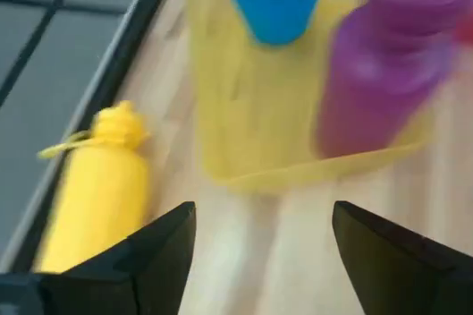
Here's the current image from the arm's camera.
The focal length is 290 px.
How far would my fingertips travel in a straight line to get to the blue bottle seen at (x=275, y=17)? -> roughly 253 millimetres
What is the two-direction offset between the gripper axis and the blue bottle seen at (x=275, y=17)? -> right: 22 millimetres and up: 96 millimetres
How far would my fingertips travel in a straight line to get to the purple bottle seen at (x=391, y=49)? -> roughly 111 millimetres
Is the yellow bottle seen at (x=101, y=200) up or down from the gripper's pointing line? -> down
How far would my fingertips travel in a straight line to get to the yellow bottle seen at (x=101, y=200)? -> roughly 188 millimetres
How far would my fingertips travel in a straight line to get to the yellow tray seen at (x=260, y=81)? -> roughly 252 millimetres
